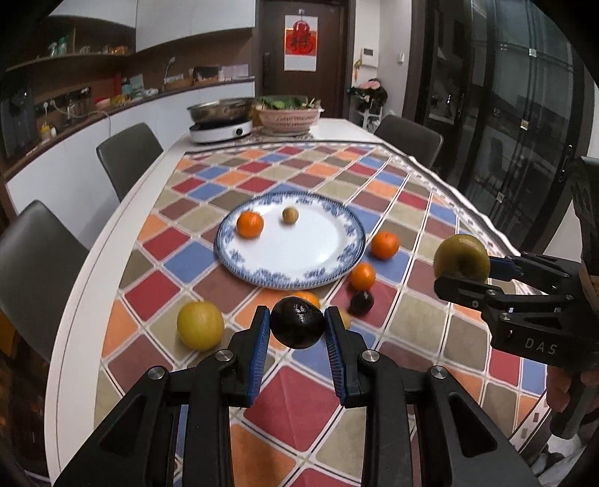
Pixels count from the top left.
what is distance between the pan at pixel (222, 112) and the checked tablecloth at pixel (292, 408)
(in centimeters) 82.6 centimeters
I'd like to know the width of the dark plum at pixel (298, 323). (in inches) 1.1 inches
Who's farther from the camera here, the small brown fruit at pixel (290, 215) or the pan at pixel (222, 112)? the pan
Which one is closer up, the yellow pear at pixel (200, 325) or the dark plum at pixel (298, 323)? the dark plum
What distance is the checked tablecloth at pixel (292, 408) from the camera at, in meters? 0.174 meters
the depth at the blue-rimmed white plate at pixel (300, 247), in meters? 0.324 meters
